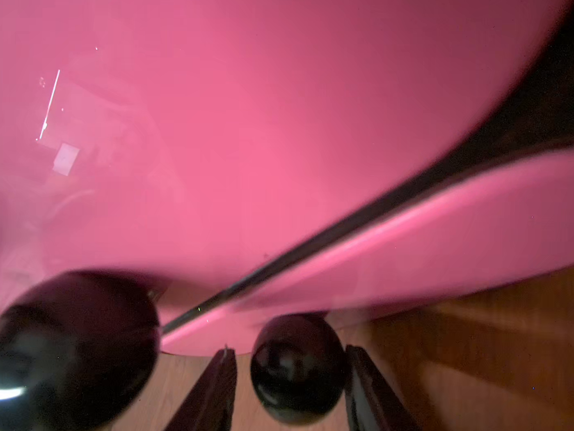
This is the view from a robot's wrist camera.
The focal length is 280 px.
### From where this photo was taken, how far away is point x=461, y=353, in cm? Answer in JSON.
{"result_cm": 7.6}

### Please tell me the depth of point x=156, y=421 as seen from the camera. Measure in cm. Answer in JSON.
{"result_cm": 24.5}

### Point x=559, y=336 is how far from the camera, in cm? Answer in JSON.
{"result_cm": 6.2}

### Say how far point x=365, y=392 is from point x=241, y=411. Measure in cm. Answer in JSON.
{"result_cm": 9.7}

